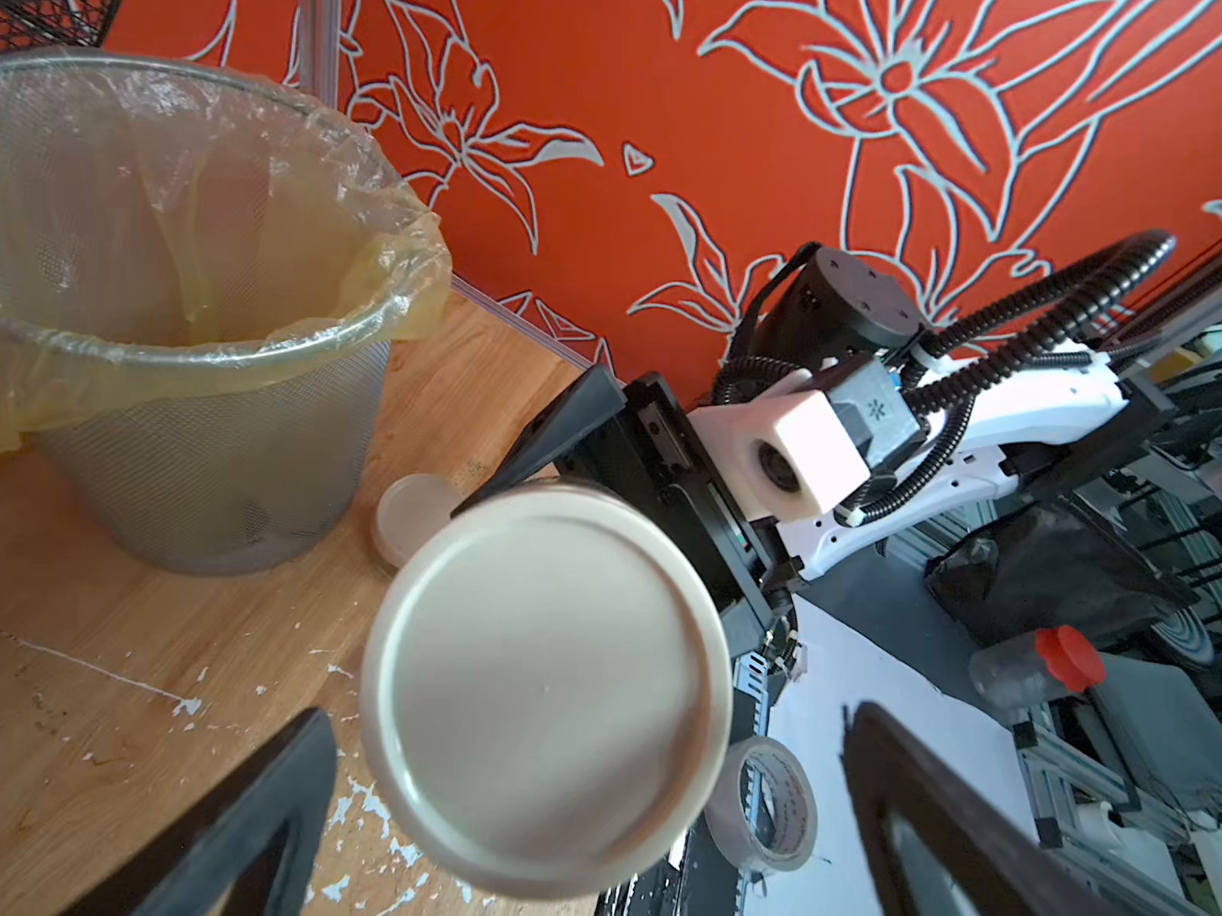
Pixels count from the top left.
Input: Give the depth of the lid at column 548, row 688 relative to the camera.
Output: 11.1 cm
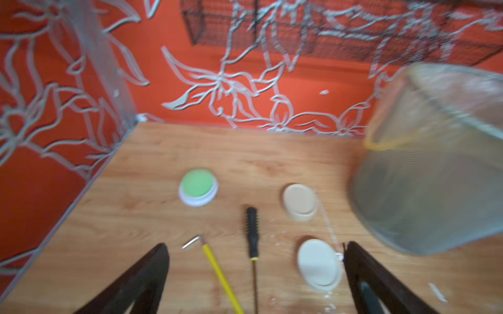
Input: Give the depth of the white lid at column 318, row 262 relative to the camera.
Output: 32.8 cm
